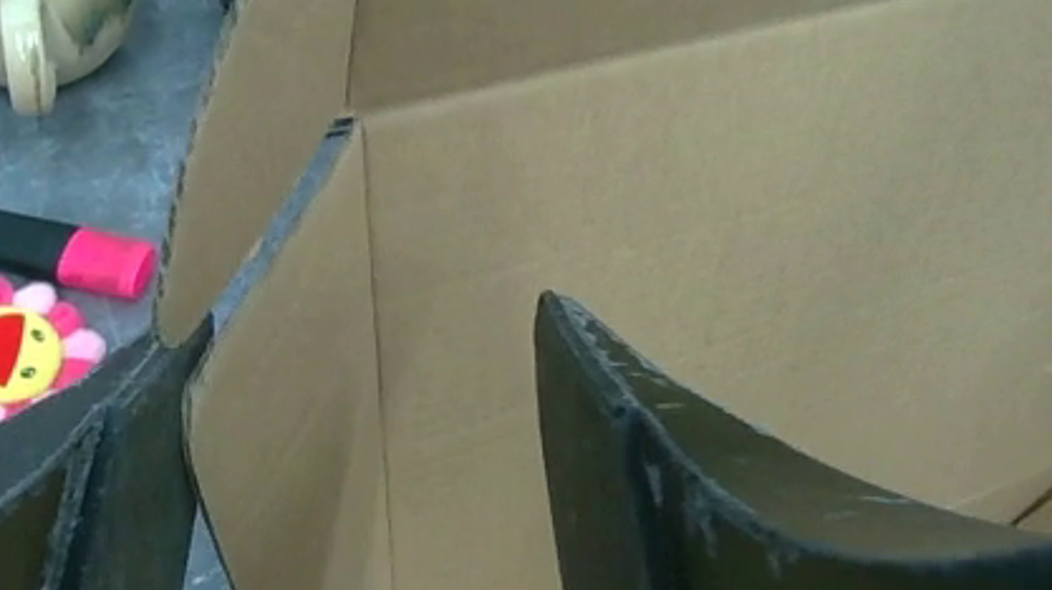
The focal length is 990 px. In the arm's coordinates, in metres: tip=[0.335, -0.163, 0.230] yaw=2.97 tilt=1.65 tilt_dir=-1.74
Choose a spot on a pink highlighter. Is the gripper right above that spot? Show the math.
Pink highlighter: pixel (81, 258)
Going straight down, the gripper lands at: (360, 456)
Offset right in the picture ≈ -0.108 m
Offset up in the picture ≈ 0.171 m
Picture right, in the arm's axes = (cos(yaw), sin(yaw)) = (cos(2.97), sin(2.97)) = (-0.985, 0.171)
Picture up, in the arm's axes = (-sin(yaw), cos(yaw)) = (-0.171, -0.985)
Move = offset right × picture right + offset up × picture up = -0.108 × (-0.985, 0.171) + 0.171 × (-0.171, -0.985) = (0.077, -0.187) m
Target = tip + move = (0.335, -0.163) + (0.077, -0.187) = (0.412, -0.350) m
Distance to move = √(0.077² + (-0.187)²) = 0.202 m
Lined up (within 0.02 m)? 0.202 ≥ 0.02, so no
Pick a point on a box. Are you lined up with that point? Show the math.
Box: pixel (760, 44)
Going straight down, the gripper lands at: (360, 456)
Offset right in the picture ≈ 0.069 m
Offset up in the picture ≈ 0.055 m
Picture right, in the arm's axes = (cos(yaw), sin(yaw)) = (cos(2.97), sin(2.97)) = (-0.985, 0.171)
Picture up, in the arm's axes = (-sin(yaw), cos(yaw)) = (-0.171, -0.985)
Move = offset right × picture right + offset up × picture up = 0.069 × (-0.985, 0.171) + 0.055 × (-0.171, -0.985) = (-0.077, -0.042) m
Target = tip + move = (0.335, -0.163) + (-0.077, -0.042) = (0.258, -0.205) m
Distance to move = √((-0.077)² + (-0.042)²) = 0.088 m
Lined up (within 0.02 m)? 0.088 ≥ 0.02, so no
